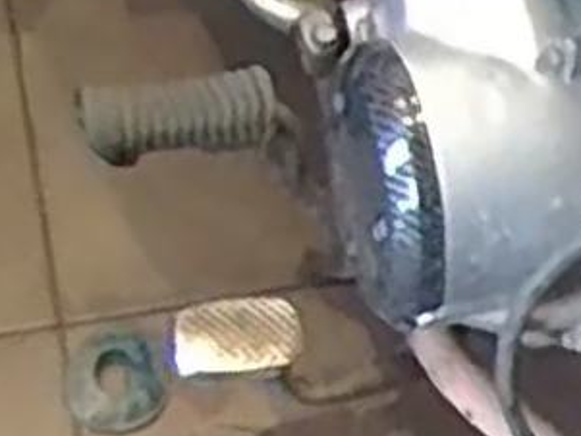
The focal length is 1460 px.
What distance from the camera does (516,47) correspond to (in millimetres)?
609

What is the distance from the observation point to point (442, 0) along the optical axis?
62.5 centimetres

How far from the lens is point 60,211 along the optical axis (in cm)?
106.2

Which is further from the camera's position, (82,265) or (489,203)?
(82,265)

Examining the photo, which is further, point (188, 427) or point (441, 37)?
point (188, 427)

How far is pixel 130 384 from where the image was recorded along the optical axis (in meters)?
0.945

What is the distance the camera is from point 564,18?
0.606 meters

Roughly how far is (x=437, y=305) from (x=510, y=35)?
0.117 meters

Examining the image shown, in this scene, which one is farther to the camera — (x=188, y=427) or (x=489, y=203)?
(x=188, y=427)

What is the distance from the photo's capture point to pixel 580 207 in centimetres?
58.0

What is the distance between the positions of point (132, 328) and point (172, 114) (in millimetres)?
337

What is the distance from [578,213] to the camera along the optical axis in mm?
581

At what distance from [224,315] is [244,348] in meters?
0.017

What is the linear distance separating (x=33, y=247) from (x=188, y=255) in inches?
4.34

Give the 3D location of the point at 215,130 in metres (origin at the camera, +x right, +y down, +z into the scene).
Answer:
(-0.035, -0.041, 0.678)

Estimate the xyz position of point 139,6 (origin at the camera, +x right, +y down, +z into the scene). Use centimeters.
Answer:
(-12.3, -17.3, 120.4)

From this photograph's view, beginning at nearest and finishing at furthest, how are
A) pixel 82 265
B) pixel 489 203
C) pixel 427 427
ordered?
1. pixel 489 203
2. pixel 427 427
3. pixel 82 265

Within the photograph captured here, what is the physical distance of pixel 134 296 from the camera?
1.004m

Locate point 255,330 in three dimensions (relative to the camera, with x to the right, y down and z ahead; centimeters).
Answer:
(-1.5, 4.9, 63.2)

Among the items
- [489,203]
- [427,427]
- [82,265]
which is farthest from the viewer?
[82,265]

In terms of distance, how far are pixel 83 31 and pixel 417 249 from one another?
581 millimetres

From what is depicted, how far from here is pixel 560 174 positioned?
579 millimetres

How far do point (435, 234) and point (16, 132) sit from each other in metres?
0.577
